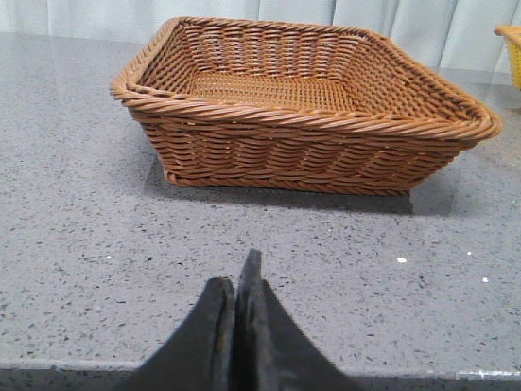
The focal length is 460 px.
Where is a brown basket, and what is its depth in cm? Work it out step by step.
Position in the image: (303, 142)
Endpoints: (115, 98), (497, 116)
Apparent size = sqrt((497 - 115)^2 + (116 - 98)^2) = 382 px
Actual size: about 23.1 cm
Distance from the camera = focal length * actual size / apparent size = 460 * 23.1 / 382 = 27.8 cm
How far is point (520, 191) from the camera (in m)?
0.35
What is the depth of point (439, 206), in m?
0.32
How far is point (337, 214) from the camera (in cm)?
29.9
